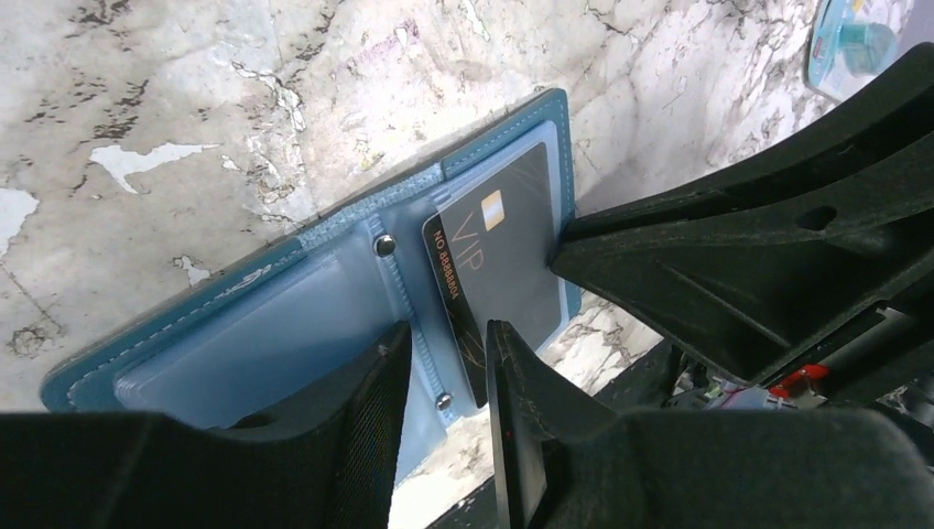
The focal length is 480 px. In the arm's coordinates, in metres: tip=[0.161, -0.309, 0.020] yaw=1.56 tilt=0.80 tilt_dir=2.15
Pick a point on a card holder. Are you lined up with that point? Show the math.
Card holder: pixel (248, 338)
Where the gripper would land, going straight down: (433, 319)
Error right in the picture: about -0.055 m
Error up in the picture: about 0.017 m (as if seen from straight overhead; perspective puts the point's pixel below the landing spot)
Picture right, in the arm's axes = (cos(yaw), sin(yaw)) = (cos(1.56), sin(1.56)) = (0.011, 1.000)
Picture up, in the arm's axes = (-sin(yaw), cos(yaw)) = (-1.000, 0.011)
Move = error right * picture right + error up * picture up = -0.055 * (0.011, 1.000) + 0.017 * (-1.000, 0.011) = (-0.018, -0.055) m
New position = tip + move = (0.161, -0.309) + (-0.018, -0.055) = (0.143, -0.364) m
Length of the move = sqrt((-0.018)^2 + (-0.055)^2) = 0.058 m
Lined up (within 0.02 m)? 0.058 >= 0.02, so no
